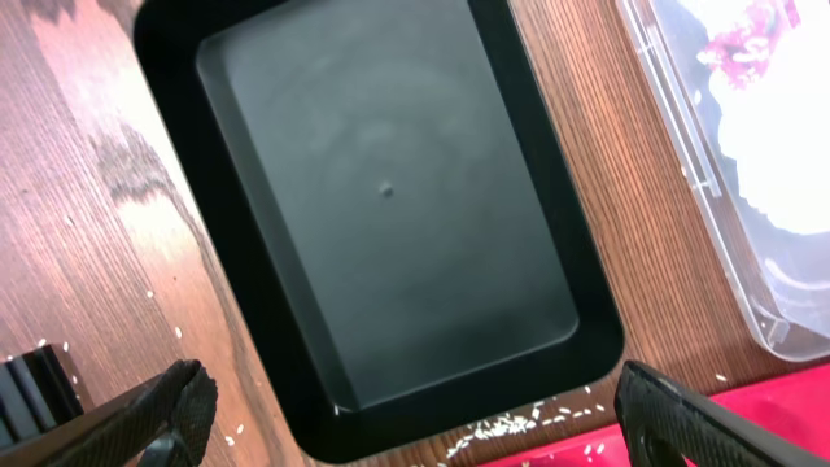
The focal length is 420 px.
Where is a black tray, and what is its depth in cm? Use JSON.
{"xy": [353, 109], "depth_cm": 25.5}
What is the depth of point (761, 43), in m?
0.225
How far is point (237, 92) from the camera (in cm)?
25.8
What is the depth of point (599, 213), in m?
0.254
